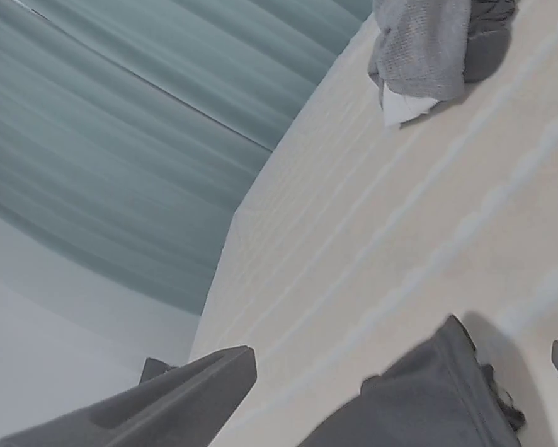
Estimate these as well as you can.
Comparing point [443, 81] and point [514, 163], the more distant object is point [443, 81].
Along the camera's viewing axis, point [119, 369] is 234 cm out.
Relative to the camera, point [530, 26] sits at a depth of 19 cm.
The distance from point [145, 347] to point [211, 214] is 119 cm.
